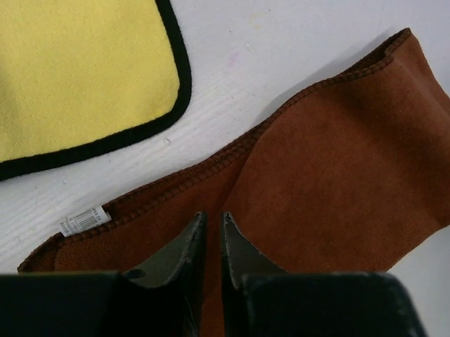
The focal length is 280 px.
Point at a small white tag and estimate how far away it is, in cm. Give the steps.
Pixel: (94, 217)
Edges: (60, 229), (106, 213)
Size in the image = √((106 − 60)² + (229 − 213)²) = 49 px
Actual size ≈ 3.1 cm
Distance = focal length × actual size / size in the image = 280 × 3.1 / 49 = 17.7 cm
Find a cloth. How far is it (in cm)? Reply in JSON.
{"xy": [95, 73], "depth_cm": 17.0}
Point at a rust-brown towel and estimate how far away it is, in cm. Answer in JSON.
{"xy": [336, 185], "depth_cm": 20.3}
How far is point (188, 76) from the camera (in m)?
0.184
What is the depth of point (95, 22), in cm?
17.0
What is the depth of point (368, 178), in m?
0.208
